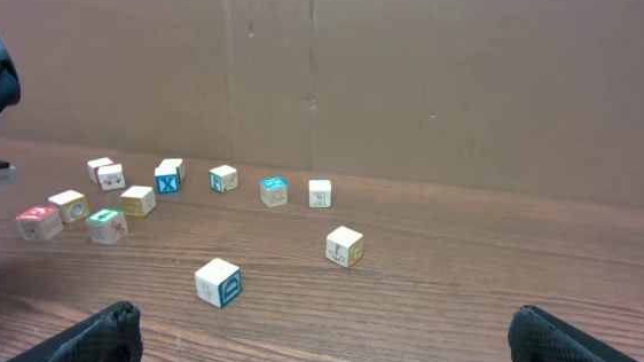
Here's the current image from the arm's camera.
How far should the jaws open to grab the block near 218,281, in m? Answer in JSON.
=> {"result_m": 0.044}
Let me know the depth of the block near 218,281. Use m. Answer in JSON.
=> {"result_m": 0.339}
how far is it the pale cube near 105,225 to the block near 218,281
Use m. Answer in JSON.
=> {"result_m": 0.182}
